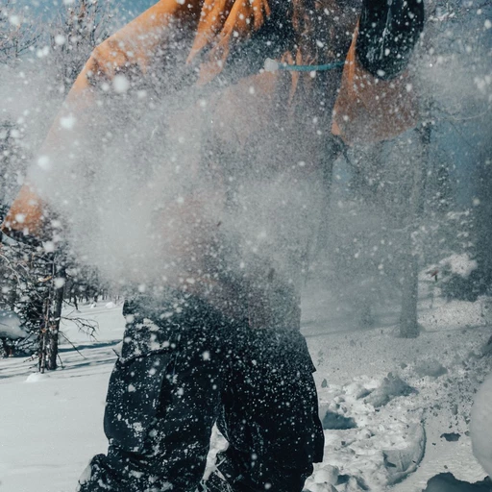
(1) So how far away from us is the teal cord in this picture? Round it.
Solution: 1.3 m
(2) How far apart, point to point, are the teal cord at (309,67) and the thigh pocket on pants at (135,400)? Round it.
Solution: 0.8 m
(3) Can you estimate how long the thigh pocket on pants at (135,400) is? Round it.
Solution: 0.2 m
